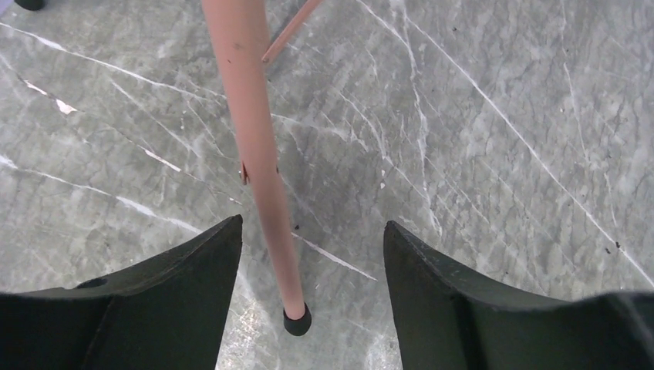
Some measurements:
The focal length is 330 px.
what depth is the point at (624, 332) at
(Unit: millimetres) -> 34 millimetres
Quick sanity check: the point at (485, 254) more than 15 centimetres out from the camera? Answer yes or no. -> Yes
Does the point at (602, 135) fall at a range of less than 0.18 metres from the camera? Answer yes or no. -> No
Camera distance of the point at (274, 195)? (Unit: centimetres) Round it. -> 14 centimetres
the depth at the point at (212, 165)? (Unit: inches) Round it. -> 10 inches
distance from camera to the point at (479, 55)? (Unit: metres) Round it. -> 0.30 metres
